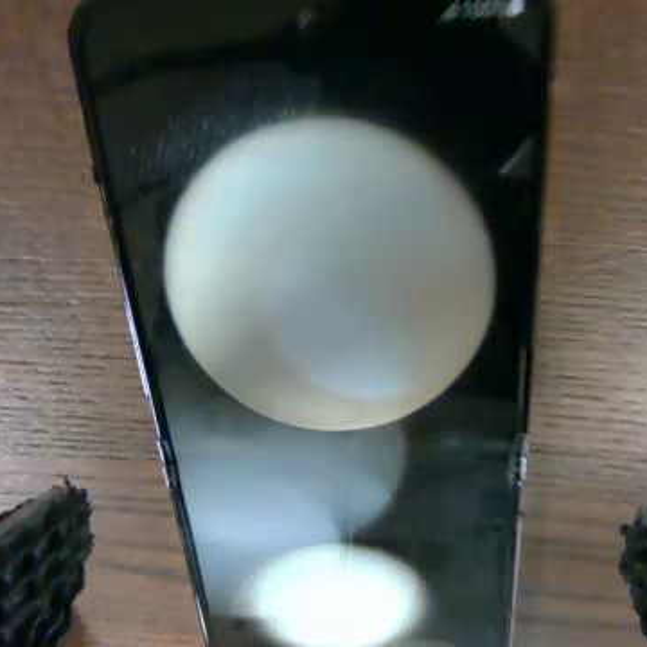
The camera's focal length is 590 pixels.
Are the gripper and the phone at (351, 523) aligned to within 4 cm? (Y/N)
Y
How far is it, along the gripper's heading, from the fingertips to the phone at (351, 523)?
I'd say 0.022 m.
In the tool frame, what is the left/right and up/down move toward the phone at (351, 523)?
It's 0.003 m to the left and 0.020 m down.
